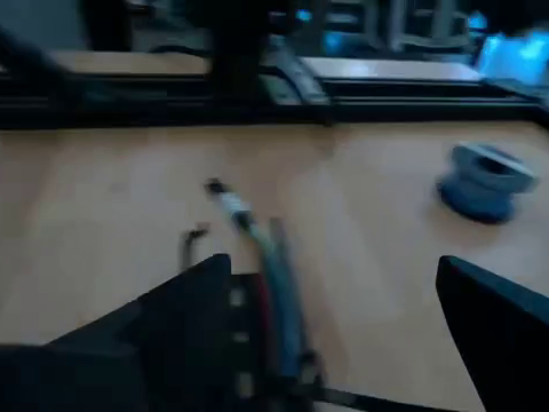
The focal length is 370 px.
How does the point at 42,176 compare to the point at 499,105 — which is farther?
the point at 499,105

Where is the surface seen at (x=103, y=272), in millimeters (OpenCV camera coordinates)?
(-99, 39, 224)

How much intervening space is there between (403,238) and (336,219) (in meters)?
0.051

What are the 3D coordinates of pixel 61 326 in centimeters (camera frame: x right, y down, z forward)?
(-10.8, 6.1, 19.6)

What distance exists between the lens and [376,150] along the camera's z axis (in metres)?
0.364

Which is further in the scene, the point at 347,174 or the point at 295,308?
the point at 347,174

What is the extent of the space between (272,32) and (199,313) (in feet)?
0.967

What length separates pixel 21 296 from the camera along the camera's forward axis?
207 mm

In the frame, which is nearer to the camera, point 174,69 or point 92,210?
point 92,210

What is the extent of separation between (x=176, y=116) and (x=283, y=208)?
147 millimetres

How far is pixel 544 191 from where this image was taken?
333mm

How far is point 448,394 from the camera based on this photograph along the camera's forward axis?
0.621 feet

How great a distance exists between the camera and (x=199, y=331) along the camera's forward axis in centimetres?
8.6

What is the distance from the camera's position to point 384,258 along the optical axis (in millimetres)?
255

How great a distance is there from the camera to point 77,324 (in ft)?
0.648

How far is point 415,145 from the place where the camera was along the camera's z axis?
377 mm

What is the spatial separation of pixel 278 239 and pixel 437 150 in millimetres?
218

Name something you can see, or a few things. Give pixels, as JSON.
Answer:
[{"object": "cables", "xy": [270, 280]}]
